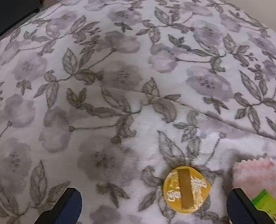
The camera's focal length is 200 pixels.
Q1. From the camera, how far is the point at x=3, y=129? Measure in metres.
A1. ~0.244 m

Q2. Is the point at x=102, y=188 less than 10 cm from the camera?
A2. no

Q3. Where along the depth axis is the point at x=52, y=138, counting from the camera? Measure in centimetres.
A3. ~24.0 cm

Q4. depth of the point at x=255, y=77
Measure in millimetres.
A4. ~302 mm

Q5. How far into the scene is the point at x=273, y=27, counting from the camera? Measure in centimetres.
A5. ~40.0 cm

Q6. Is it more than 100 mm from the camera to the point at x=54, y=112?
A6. yes

